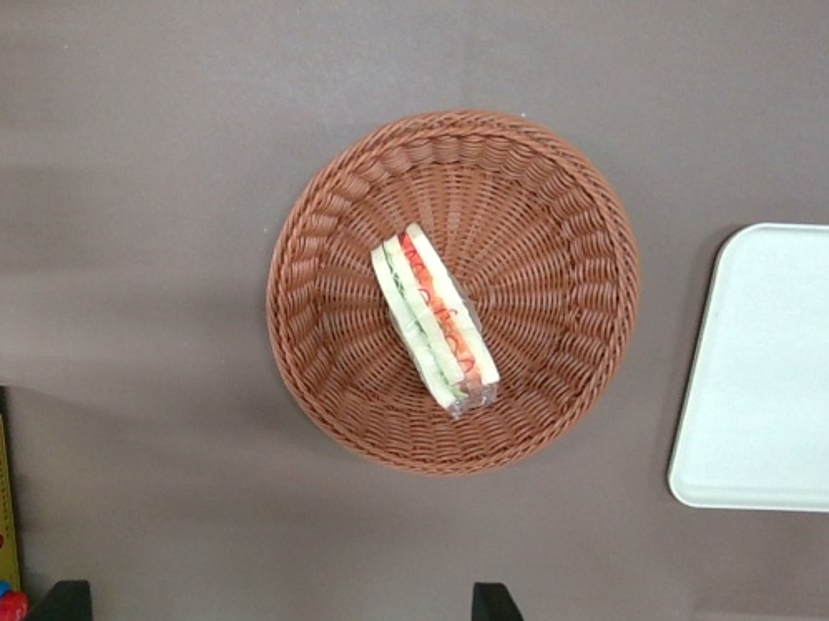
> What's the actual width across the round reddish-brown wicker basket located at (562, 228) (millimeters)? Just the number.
290
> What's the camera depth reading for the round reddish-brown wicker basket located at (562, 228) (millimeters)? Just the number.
528
